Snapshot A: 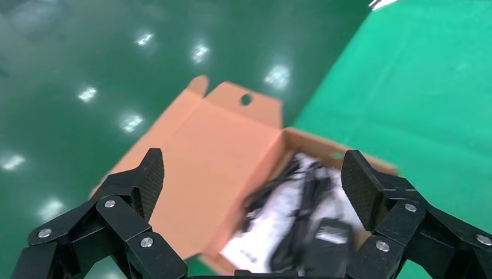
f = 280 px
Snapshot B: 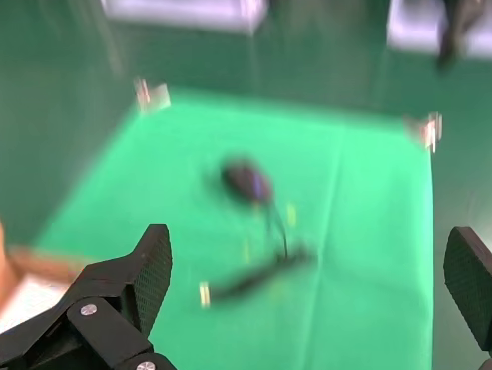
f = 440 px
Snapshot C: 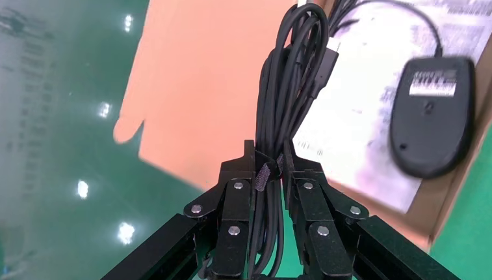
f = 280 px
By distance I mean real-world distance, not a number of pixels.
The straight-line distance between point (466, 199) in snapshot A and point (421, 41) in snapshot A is 318 mm.
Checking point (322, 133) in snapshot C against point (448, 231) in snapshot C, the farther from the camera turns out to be point (322, 133) in snapshot C.
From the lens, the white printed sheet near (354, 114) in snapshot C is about 279 mm away.
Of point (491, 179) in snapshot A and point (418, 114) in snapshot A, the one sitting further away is point (418, 114) in snapshot A.
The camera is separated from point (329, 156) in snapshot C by 290 mm.
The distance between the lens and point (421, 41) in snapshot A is 547 mm.
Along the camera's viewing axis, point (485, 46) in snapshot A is 502 mm out.
